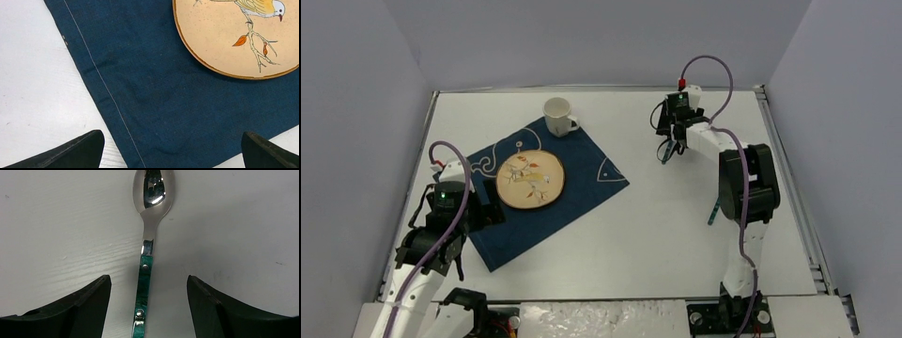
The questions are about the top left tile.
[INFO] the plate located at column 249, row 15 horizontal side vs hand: Right
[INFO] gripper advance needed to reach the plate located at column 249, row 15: 8.0in
